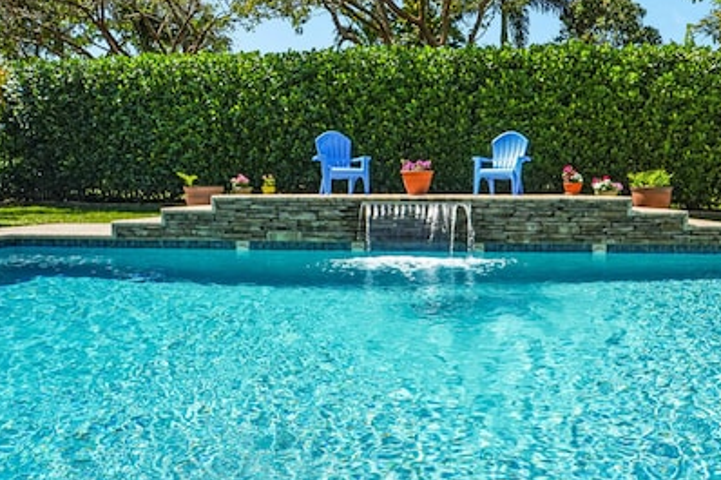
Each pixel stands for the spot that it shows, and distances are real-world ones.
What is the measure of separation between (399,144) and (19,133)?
24.9ft

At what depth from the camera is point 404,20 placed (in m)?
20.8

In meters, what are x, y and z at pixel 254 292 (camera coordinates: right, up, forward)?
(-1.02, -0.50, 7.41)

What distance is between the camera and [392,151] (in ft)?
42.4

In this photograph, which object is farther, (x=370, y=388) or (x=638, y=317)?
(x=638, y=317)

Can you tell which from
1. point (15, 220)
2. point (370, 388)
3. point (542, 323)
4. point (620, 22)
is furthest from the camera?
point (620, 22)

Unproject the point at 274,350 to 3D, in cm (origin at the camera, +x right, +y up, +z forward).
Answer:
(-59, -77, 533)

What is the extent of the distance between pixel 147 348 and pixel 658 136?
31.7 ft

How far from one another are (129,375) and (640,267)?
6087mm

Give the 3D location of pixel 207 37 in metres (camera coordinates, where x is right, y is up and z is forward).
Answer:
(-5.32, 7.10, 26.23)

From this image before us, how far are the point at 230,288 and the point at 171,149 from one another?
23.1 feet

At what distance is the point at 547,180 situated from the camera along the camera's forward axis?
41.2ft

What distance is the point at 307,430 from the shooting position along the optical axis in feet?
12.5

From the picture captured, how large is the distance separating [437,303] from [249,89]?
8030 millimetres

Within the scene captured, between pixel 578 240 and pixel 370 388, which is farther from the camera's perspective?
pixel 578 240

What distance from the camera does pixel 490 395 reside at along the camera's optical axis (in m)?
4.24

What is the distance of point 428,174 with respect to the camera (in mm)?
11044

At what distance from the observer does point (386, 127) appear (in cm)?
1287

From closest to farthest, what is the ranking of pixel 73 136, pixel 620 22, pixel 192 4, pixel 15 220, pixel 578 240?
pixel 578 240
pixel 15 220
pixel 73 136
pixel 192 4
pixel 620 22

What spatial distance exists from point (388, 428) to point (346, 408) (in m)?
0.36

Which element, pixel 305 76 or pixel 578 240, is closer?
pixel 578 240

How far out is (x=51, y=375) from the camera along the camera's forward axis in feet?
15.7

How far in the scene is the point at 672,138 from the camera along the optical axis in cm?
1209
